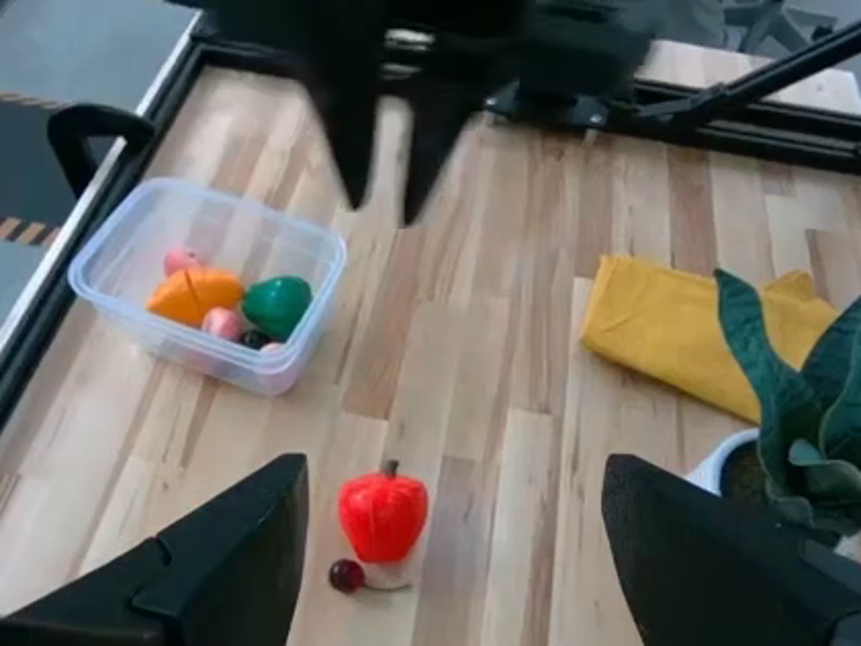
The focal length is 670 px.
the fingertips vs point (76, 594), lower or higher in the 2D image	higher
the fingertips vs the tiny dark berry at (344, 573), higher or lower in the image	higher
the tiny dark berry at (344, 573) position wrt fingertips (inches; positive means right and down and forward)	(-2, +8, +10)
